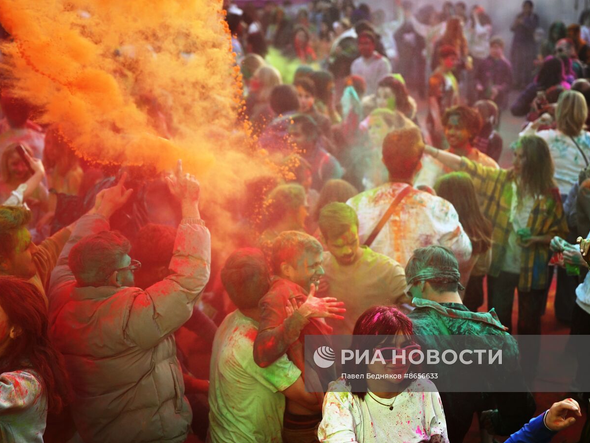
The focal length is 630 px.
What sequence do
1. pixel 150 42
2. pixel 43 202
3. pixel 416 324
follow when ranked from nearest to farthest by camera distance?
1. pixel 416 324
2. pixel 150 42
3. pixel 43 202

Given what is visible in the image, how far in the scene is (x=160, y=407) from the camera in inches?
133

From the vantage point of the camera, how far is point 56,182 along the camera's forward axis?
569 centimetres

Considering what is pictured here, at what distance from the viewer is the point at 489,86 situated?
11837mm

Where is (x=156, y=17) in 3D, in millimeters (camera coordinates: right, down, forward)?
(-968, -1421, 4425)

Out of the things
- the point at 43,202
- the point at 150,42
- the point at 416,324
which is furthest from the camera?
the point at 43,202

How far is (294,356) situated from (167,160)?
1.87 meters

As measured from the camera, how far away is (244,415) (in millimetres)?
3311

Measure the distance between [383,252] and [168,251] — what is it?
145 centimetres

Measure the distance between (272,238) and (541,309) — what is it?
8.00ft

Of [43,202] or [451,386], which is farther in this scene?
[43,202]

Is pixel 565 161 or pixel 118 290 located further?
pixel 565 161

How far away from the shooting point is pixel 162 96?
4.69 meters

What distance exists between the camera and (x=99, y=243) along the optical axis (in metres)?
3.26

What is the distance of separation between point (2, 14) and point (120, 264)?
6.59ft

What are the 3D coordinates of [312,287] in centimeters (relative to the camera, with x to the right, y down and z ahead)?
(9, 34, 332)

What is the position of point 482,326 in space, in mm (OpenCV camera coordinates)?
(952, 533, 3193)

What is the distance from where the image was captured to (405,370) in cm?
277

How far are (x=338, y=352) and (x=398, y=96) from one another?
4.59 metres

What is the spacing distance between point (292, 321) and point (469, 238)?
6.75 ft

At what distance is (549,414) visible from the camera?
102 inches

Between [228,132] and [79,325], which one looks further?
[228,132]

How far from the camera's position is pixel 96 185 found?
184 inches
